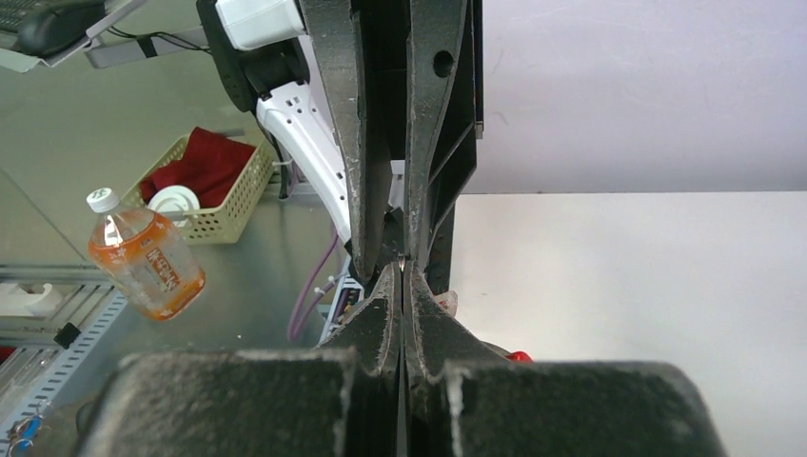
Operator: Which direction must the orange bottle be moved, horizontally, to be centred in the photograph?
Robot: Right
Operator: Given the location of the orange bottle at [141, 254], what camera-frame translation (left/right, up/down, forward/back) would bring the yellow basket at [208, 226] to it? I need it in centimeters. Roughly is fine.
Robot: Left by 1 cm; down by 4 cm; back by 16 cm
